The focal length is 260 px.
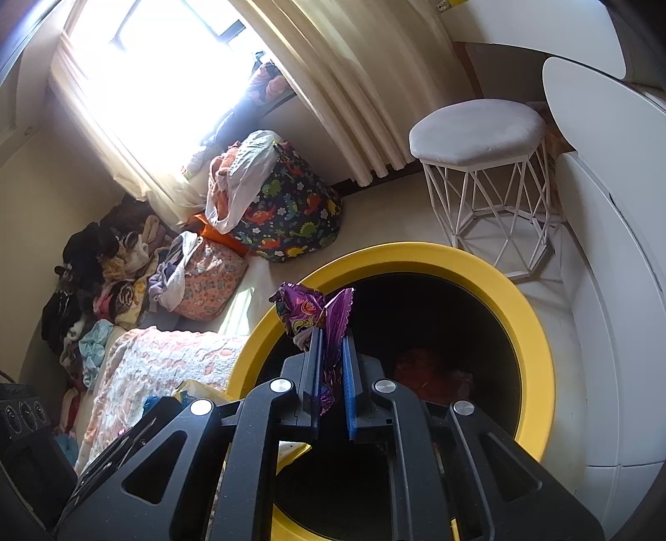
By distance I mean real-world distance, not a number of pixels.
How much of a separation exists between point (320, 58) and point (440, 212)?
744 millimetres

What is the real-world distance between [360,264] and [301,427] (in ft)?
0.61

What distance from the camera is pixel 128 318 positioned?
126.6cm

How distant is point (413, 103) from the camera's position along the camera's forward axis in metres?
0.84

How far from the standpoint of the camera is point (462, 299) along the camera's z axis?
0.611ft

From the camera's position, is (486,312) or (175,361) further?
(175,361)

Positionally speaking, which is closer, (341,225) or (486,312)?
(486,312)

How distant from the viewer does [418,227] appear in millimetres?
970

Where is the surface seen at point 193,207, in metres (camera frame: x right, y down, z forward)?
(-0.943, -0.447, 1.522)

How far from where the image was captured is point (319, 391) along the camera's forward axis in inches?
3.18

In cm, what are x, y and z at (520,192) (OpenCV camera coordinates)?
(38.6, -16.6, 39.7)

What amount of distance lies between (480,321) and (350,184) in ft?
4.07

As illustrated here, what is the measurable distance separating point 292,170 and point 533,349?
3.573 feet

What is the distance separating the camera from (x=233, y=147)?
1.03 metres

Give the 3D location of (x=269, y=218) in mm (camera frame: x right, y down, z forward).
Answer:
(-264, -231, 1042)

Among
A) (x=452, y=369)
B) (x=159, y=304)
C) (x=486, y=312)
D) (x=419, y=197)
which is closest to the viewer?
(x=486, y=312)

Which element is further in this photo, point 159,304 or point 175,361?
point 159,304

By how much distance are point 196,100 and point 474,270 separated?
6.944ft

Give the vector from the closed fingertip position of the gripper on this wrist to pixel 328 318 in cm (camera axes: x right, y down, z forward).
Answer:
(-0.2, -1.5, -1.0)

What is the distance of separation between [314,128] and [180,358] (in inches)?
43.87

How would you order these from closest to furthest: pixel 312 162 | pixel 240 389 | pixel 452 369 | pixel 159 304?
pixel 240 389 < pixel 452 369 < pixel 312 162 < pixel 159 304

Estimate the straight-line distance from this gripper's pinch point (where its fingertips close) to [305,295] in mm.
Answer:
31

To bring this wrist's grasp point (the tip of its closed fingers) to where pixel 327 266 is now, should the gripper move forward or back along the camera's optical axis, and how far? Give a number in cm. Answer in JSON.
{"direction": "forward", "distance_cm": 13.1}

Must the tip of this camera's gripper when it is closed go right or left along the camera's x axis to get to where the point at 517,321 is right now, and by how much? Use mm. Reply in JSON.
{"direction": "right", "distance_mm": 112}

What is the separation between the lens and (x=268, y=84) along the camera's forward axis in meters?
0.96

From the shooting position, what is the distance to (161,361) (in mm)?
383

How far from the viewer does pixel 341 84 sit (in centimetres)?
80.6
